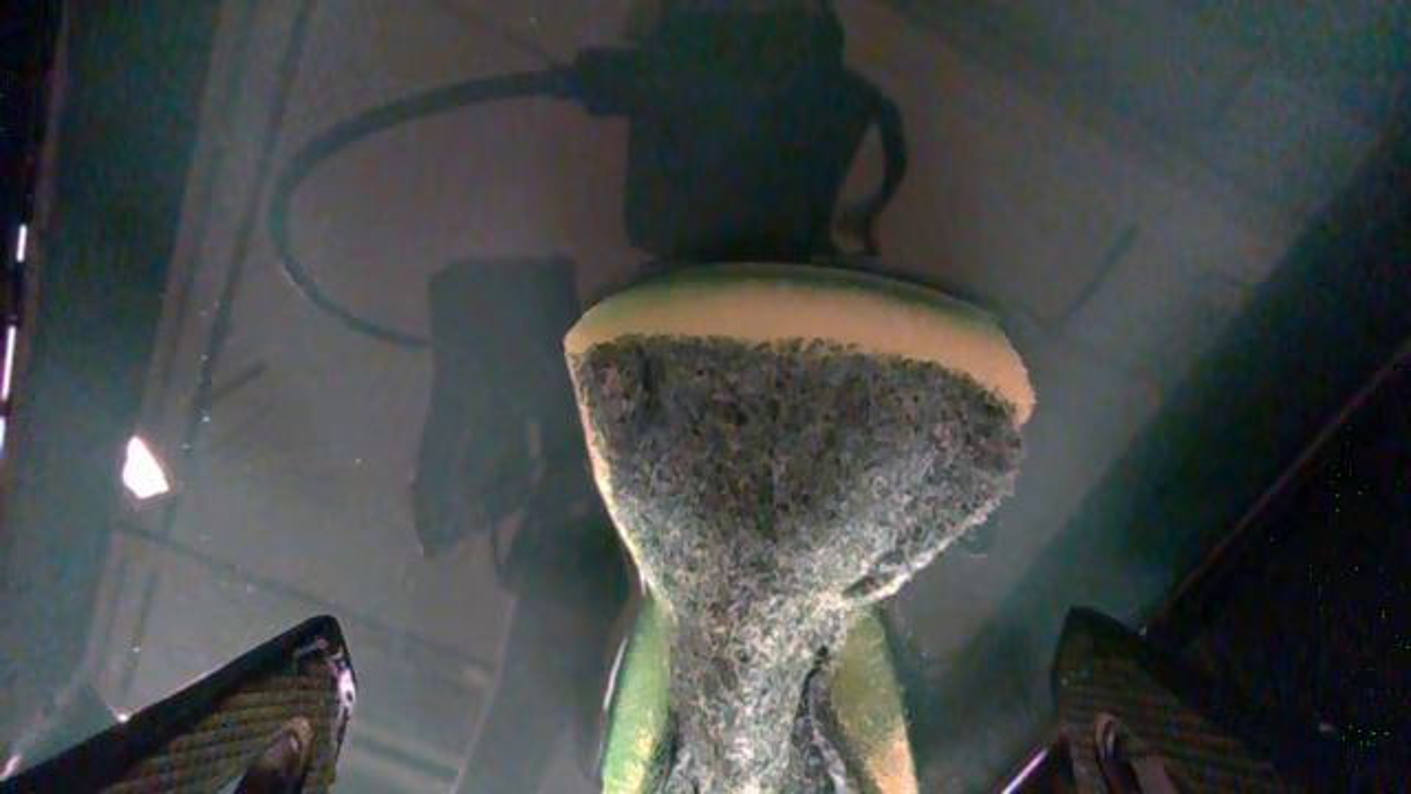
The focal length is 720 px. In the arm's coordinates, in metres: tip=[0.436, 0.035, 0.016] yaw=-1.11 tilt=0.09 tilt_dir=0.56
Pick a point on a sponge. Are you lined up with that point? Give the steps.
Sponge: pixel (805, 395)
Spot straight below the gripper: (700, 652)
Gap right in the image ≈ 0.012 m
Gap up in the image ≈ 0.037 m
Image right, in the arm's axes = (cos(yaw), sin(yaw)) = (cos(-1.11), sin(-1.11)) = (0.445, -0.896)
Image up, in the arm's axes = (-sin(yaw), cos(yaw)) = (0.896, 0.445)
Move = gap right · image right + gap up · image up = 0.012 · (0.445, -0.896) + 0.037 · (0.896, 0.445) = (0.038, 0.006) m
Target = tip + move = (0.436, 0.035) + (0.038, 0.006) = (0.474, 0.041) m
Distance to move = √(0.038² + 0.006²) = 0.038 m
Lined up (within 0.02 m)? 0.038 ≥ 0.02, so no
